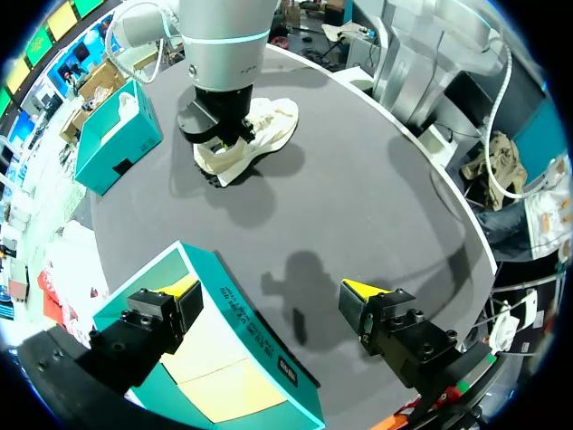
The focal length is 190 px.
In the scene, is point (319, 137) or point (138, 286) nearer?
point (138, 286)

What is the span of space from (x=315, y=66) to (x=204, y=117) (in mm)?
608

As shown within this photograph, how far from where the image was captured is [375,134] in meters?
0.463

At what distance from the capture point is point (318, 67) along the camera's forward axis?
0.578 meters

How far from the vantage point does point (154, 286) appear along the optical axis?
273 mm

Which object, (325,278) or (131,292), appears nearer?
(131,292)

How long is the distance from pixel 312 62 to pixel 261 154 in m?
0.522

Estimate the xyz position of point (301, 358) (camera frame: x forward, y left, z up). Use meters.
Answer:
(0.301, -0.034, -0.286)

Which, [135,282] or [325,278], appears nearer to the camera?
[135,282]

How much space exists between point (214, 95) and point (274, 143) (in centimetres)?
23.5

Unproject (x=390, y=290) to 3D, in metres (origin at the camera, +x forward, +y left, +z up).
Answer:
(0.339, -0.221, -0.159)

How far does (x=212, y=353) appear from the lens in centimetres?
29.7

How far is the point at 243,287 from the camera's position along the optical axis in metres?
0.349

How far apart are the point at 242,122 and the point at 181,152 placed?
0.282 m

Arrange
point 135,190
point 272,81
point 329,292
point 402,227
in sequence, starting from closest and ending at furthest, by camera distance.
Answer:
point 329,292 < point 402,227 < point 135,190 < point 272,81

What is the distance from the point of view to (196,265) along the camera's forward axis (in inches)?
9.55

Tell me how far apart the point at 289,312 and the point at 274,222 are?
18.4cm

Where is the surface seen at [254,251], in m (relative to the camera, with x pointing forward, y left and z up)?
(0.372, 0.063, -0.072)

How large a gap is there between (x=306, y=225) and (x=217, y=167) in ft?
0.732

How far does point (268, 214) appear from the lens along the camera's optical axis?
1.296 feet

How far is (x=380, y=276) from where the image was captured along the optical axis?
1.150 feet

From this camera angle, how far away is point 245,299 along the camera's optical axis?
341mm

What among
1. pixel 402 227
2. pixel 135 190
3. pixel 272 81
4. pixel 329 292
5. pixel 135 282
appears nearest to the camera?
pixel 135 282
